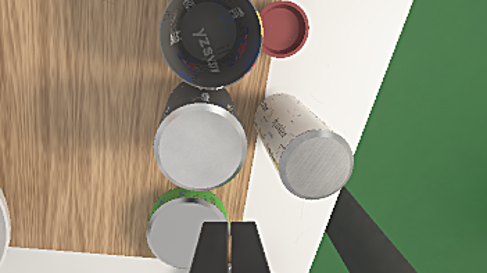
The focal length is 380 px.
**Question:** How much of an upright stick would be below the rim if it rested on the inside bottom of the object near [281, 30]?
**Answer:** 1 cm

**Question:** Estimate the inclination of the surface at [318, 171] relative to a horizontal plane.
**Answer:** 0°

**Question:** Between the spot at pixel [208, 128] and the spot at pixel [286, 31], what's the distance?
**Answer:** 15 cm

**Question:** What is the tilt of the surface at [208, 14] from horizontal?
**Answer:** 0°

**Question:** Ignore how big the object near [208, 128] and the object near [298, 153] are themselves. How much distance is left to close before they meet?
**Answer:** 2 cm

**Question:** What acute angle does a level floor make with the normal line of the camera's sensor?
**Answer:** 71°

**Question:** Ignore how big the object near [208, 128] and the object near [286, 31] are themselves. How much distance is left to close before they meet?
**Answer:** 5 cm

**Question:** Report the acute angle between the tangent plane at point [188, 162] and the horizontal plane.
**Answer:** 0°

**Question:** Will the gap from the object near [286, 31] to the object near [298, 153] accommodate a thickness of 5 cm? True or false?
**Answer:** False

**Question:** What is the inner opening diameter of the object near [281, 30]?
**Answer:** 4 cm

